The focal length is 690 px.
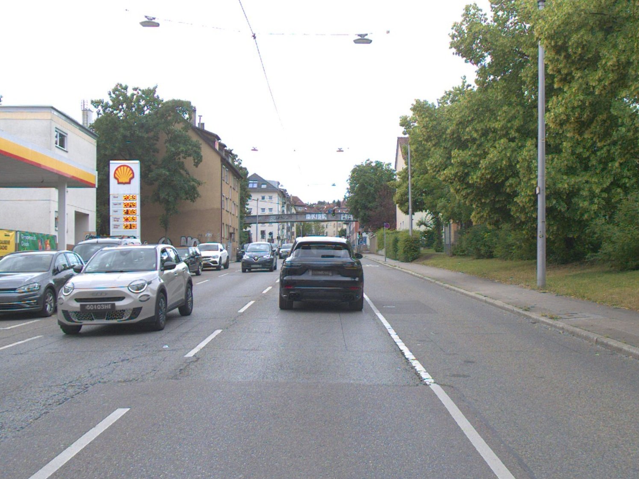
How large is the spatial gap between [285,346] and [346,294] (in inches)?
194

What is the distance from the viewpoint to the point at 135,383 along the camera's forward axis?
7865 millimetres

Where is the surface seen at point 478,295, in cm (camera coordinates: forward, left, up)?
(1966, -454, -153)

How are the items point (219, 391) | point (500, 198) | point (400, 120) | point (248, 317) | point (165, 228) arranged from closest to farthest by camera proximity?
point (219, 391) < point (248, 317) < point (500, 198) < point (400, 120) < point (165, 228)

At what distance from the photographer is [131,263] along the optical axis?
48.8 feet

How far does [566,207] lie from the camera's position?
2291 cm

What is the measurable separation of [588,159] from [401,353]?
18.2 meters

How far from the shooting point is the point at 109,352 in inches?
408

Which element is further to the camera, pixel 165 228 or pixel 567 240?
pixel 165 228

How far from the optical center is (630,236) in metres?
20.4

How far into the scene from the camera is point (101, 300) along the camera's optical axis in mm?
12488

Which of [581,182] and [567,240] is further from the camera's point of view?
[567,240]

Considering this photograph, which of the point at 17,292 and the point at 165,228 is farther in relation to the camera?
the point at 165,228

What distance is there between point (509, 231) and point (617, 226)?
950 centimetres

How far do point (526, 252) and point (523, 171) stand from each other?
8.20 metres

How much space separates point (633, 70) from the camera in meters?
13.9

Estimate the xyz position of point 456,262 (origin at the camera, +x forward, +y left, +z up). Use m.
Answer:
(38.95, -7.79, -1.23)

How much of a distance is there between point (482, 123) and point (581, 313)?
1374 cm

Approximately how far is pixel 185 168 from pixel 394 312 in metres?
54.3

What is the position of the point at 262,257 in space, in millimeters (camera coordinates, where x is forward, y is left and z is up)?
(37941, 3100, -937)

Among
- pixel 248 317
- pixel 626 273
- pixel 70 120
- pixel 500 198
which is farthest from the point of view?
pixel 70 120

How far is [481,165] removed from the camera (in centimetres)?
2470

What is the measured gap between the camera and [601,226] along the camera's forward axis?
72.9 ft
